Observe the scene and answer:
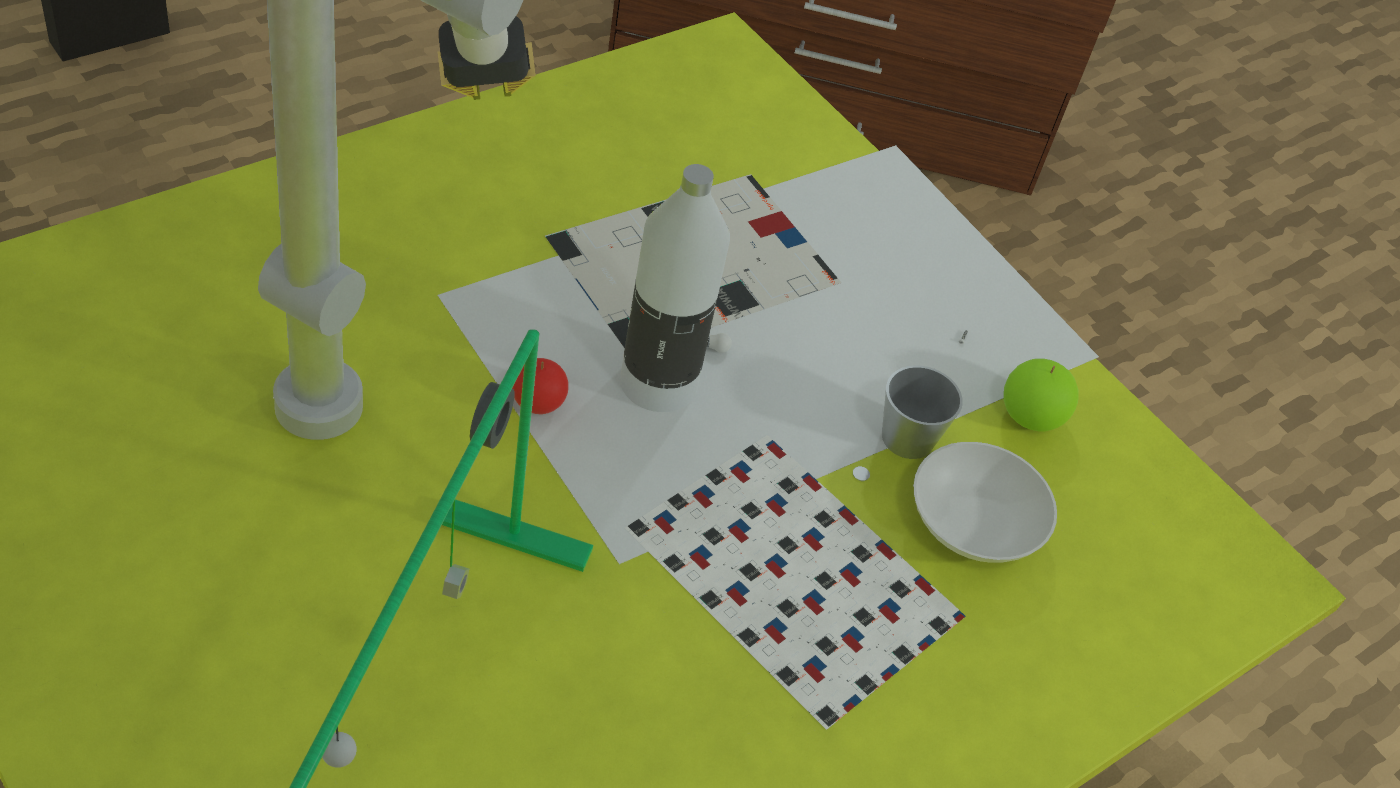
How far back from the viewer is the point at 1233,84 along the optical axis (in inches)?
136.65

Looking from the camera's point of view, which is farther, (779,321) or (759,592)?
(779,321)

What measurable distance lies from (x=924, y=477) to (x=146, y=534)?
0.802 metres

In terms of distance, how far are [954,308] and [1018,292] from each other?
94 mm

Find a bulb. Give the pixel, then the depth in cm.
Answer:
(719,342), 181.4 cm

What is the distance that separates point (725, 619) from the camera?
1.594 meters

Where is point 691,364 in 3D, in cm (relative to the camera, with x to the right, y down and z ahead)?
(-0.9, -3.2, 171.2)

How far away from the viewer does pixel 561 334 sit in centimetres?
181.3

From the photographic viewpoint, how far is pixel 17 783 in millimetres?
1380

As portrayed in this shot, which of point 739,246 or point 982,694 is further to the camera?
point 739,246

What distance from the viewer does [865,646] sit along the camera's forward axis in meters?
1.597

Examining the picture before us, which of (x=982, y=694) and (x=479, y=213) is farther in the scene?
(x=479, y=213)

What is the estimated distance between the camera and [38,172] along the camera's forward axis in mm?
2778

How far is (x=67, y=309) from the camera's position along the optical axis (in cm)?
173.3

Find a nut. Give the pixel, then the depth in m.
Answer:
[455, 581], 1.353 m

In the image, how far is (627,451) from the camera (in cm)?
171.6

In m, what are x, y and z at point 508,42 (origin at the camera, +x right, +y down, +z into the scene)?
(-0.187, -0.342, 1.550)

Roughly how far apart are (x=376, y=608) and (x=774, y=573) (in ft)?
1.321

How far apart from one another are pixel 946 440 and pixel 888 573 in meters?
0.206
